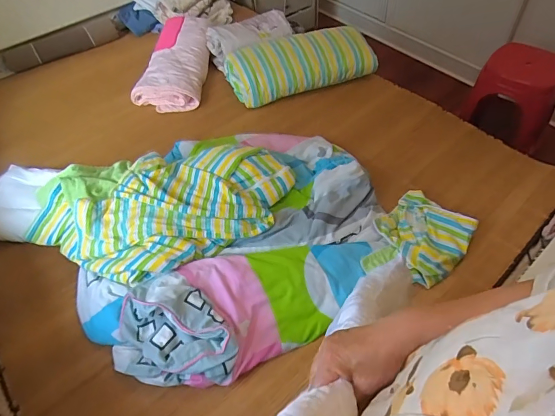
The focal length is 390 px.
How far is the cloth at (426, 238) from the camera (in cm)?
103.7
